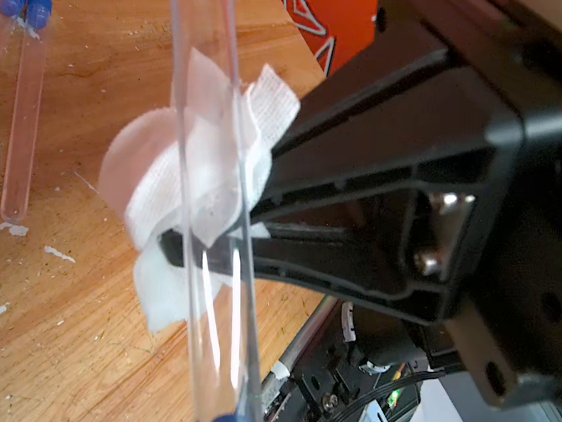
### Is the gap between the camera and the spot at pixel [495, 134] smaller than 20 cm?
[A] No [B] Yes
B

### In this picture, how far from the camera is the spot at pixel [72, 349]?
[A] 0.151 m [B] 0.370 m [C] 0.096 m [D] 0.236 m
D

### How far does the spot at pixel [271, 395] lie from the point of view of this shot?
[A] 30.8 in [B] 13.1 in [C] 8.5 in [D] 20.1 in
B

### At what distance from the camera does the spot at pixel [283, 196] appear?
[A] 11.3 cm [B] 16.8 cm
A

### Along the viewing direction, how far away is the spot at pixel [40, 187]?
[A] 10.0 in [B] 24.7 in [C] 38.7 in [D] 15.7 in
A

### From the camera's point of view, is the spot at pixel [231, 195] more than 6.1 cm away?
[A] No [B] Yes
B

